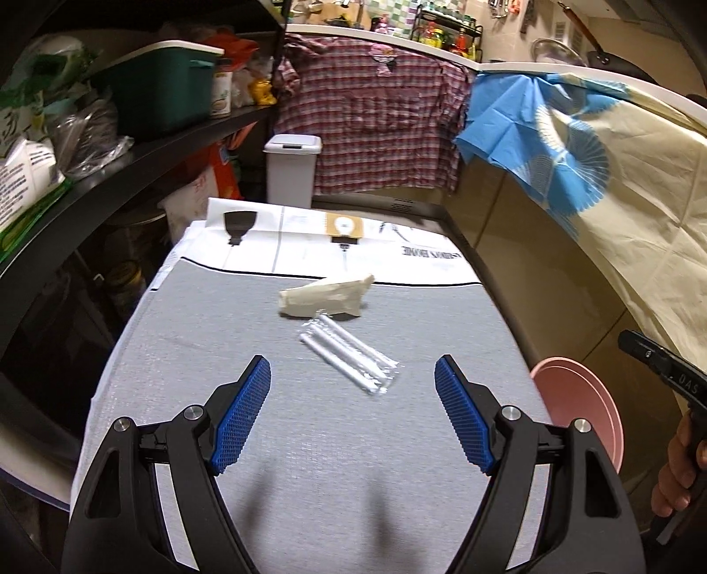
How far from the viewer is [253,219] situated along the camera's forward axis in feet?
1.253

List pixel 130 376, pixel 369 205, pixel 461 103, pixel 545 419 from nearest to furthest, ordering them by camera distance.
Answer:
pixel 130 376
pixel 545 419
pixel 461 103
pixel 369 205

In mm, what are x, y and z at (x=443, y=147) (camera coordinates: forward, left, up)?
(1007, -383, 596)

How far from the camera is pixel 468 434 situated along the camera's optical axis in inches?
2.96

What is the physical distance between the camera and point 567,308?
50.1 cm

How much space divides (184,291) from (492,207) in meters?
0.927

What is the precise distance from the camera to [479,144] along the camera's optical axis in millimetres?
710

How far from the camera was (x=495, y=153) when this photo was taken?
26.91 inches

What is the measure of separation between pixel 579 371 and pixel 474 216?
0.751 m

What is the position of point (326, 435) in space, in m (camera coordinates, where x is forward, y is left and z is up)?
(0.197, 0.022, -0.120)

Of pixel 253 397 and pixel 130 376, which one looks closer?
pixel 253 397

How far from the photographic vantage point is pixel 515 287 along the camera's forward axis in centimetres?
71.2

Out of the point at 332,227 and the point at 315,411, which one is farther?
the point at 332,227

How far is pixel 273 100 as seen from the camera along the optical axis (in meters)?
0.819

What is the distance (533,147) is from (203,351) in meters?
0.817

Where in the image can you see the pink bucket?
[579,398]

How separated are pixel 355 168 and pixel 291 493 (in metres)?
1.130

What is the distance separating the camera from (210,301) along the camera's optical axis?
0.275 metres
